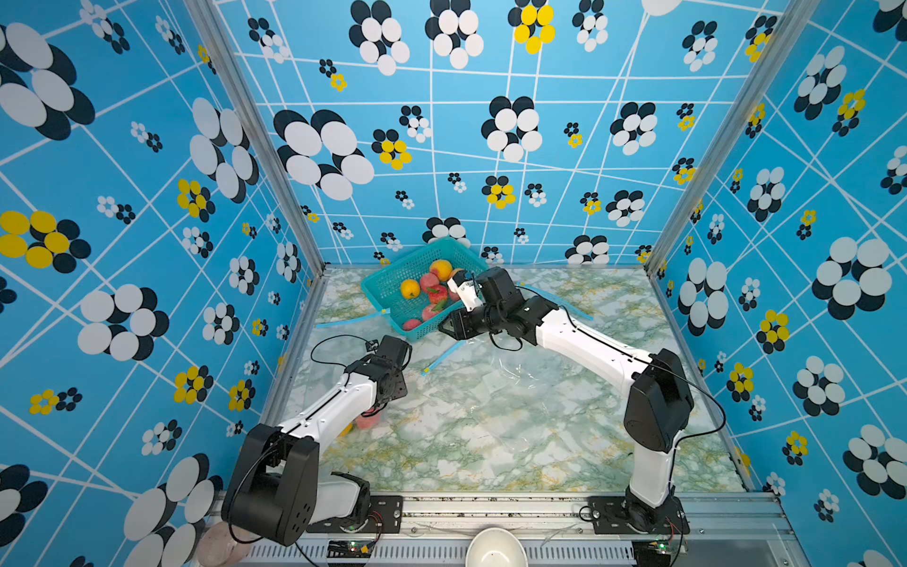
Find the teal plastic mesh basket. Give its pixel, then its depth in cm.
(385, 286), 110.4 cm
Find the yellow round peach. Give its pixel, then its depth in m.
(410, 288), 1.102 m
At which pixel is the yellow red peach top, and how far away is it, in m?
(440, 268), 1.142 m
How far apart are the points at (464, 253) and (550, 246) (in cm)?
31.1
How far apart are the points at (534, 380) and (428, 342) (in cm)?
32.3
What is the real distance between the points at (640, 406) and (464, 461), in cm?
48.7
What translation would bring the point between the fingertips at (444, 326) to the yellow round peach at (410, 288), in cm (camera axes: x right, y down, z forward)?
-12.3, -9.8, 27.1
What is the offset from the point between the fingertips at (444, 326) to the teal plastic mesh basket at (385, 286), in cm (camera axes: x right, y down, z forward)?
-20.4, -10.4, 27.3
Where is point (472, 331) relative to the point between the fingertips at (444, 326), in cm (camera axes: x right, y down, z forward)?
6.4, 0.6, -8.1
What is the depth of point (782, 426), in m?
0.772
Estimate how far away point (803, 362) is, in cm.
70.8
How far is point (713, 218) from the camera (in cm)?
96.9
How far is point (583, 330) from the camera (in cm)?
56.8
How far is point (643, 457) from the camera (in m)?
0.577
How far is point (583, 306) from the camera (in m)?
1.118
